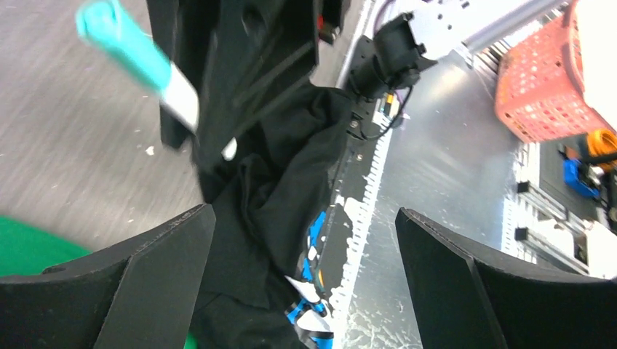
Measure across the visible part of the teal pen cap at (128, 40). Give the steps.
Actual size: about 1.1 cm
Edge pixels: (114, 60), (139, 27)
Size in the image = sqrt((139 - 114)^2 + (60 - 27)^2) = 41 px
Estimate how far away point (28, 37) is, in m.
0.332
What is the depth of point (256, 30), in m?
0.105
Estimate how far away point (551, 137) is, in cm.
70.2
